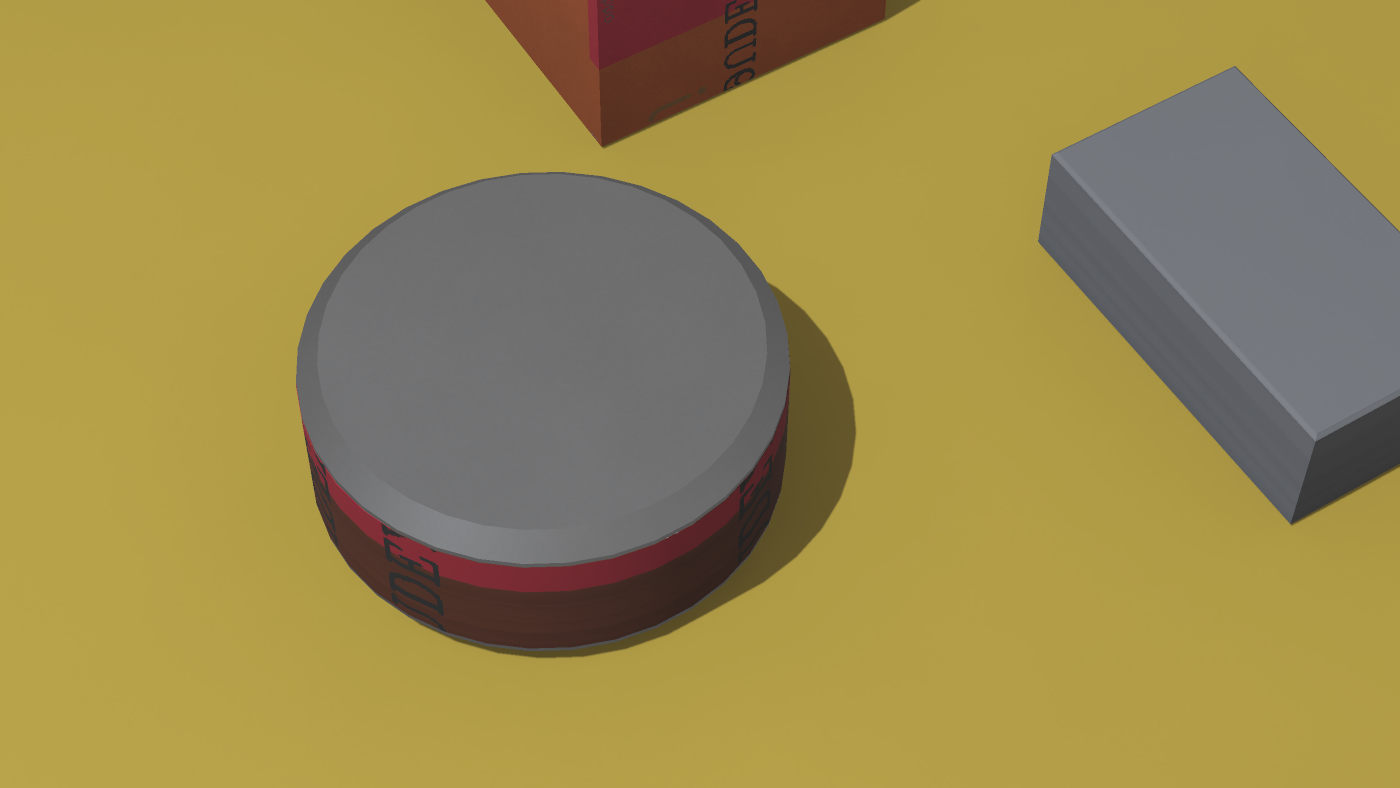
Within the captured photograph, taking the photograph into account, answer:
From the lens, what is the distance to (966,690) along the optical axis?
493mm

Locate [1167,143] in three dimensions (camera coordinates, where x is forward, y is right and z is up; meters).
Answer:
(0.533, 0.086, 0.046)

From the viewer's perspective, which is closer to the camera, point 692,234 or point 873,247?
point 692,234

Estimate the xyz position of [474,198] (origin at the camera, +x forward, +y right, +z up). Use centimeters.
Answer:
(51.3, -4.0, 3.5)

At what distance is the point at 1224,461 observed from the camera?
0.523 meters

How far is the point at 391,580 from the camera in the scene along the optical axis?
49.1 centimetres

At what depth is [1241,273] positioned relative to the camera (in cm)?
51.4

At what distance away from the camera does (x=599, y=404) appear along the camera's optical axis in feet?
1.594

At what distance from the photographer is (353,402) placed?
1.593 ft

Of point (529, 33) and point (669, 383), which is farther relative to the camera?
point (529, 33)

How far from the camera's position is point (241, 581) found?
50.6cm

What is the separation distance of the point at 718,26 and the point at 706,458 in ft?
0.375

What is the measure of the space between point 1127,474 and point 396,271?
136 millimetres

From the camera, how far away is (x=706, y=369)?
1.609 ft

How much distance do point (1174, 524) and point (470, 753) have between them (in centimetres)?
13.2

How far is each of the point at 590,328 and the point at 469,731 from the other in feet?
0.235

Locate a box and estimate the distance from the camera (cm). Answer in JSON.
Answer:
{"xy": [1242, 283], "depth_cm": 51.3}

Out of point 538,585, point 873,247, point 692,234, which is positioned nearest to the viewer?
point 538,585
